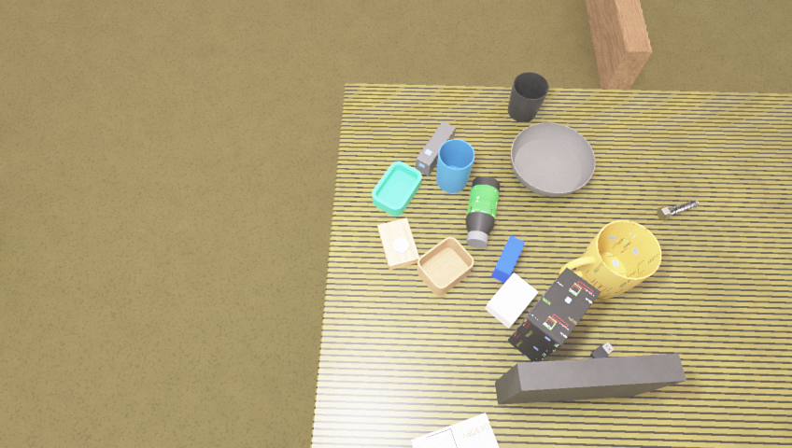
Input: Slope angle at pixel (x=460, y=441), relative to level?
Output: 0 deg.
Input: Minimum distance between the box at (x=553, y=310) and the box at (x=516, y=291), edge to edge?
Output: 7 millimeters.
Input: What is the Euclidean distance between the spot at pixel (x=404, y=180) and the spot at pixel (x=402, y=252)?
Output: 130 millimeters.
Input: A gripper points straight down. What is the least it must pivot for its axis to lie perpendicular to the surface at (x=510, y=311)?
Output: 0 deg.
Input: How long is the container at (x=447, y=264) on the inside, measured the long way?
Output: 64 millimeters.
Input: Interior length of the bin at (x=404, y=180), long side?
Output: 67 millimeters.
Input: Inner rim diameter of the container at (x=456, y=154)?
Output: 50 millimeters.
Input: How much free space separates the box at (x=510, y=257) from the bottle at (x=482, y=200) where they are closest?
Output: 24 millimeters.
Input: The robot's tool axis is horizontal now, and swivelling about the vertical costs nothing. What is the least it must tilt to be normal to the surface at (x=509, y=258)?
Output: 90 deg.
